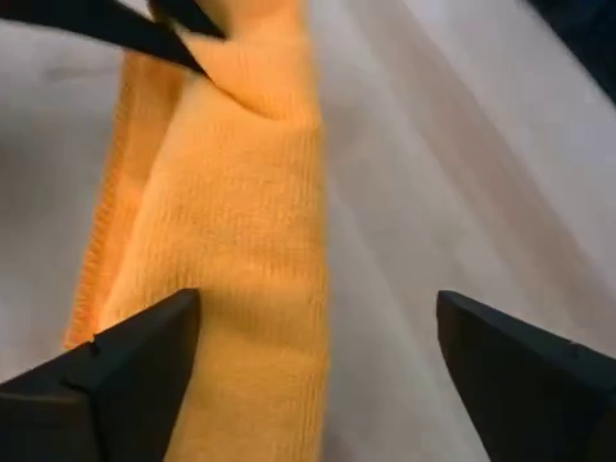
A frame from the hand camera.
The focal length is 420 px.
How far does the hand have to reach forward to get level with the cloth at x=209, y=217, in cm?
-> 1.2 centimetres
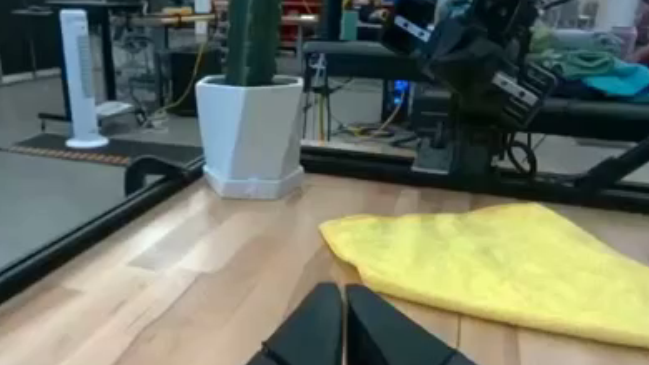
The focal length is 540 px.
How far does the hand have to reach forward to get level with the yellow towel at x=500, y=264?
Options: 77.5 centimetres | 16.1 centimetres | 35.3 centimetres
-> 35.3 centimetres
